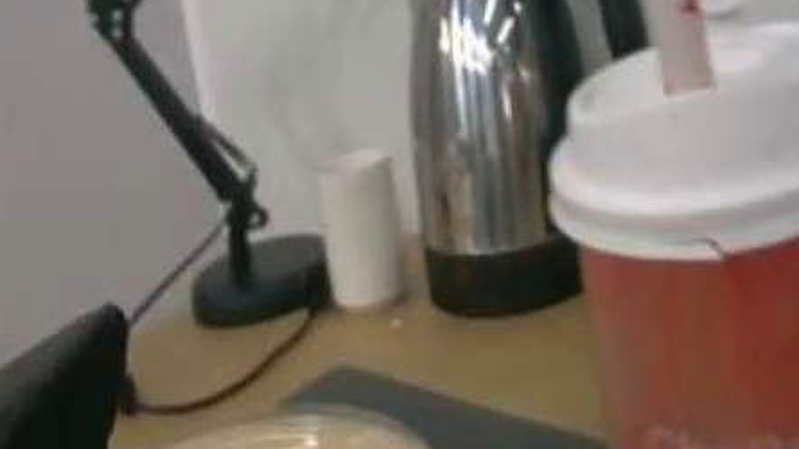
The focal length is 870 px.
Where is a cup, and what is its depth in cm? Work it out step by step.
Pixel: (359, 200)
Endpoints: (324, 234), (398, 225)
Apparent size = √((398 - 324)² + (234 - 225)²) = 75 px
True size ≈ 6.6 cm
Distance = focal length · true size / apparent size = 870 · 6.6 / 75 = 76.6 cm
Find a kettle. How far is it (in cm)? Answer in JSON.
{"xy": [496, 65], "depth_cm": 67.3}
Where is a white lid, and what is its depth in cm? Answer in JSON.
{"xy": [796, 140], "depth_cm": 18.7}
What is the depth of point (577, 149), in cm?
22.3
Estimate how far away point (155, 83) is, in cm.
87.6
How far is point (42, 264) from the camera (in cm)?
119.2
